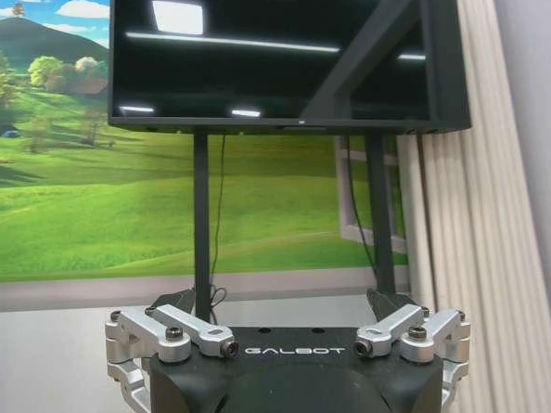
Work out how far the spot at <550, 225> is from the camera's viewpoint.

105.9 cm.

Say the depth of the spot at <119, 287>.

105.7 cm.

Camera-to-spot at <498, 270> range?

104.0 cm.

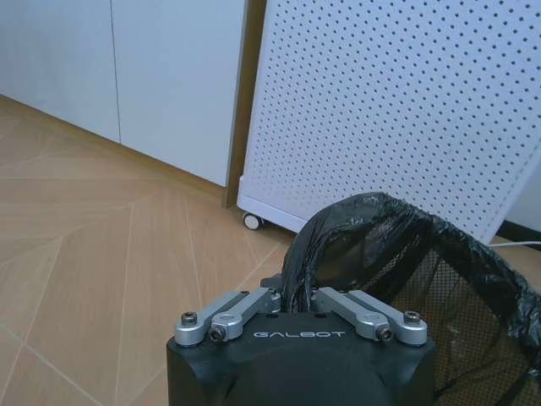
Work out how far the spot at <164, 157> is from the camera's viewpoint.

96.9 cm.

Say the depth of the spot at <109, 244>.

74.8 cm.

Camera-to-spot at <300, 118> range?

69.4 cm.

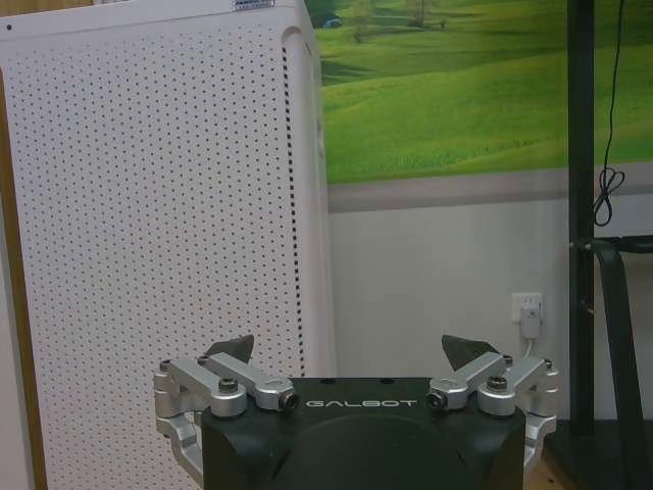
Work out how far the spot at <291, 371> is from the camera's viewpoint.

68.6 cm.

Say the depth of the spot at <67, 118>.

70.5 cm.

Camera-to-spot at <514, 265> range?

112.3 cm.

